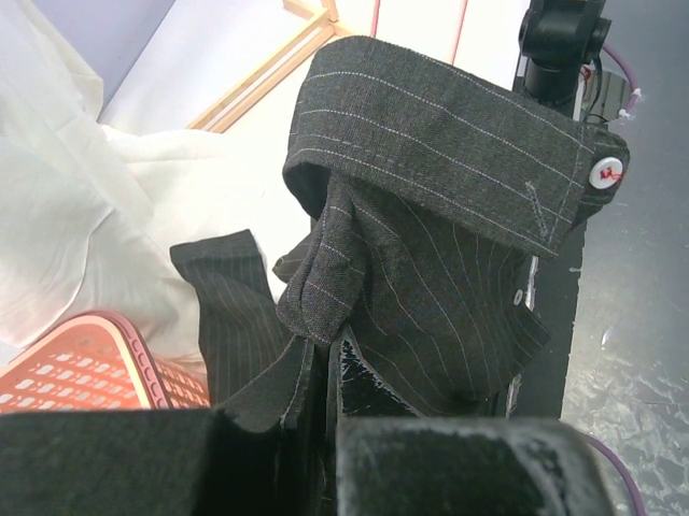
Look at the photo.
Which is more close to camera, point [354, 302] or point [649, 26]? Point [354, 302].
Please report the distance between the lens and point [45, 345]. 37.0cm.
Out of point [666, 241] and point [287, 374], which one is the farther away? Point [666, 241].
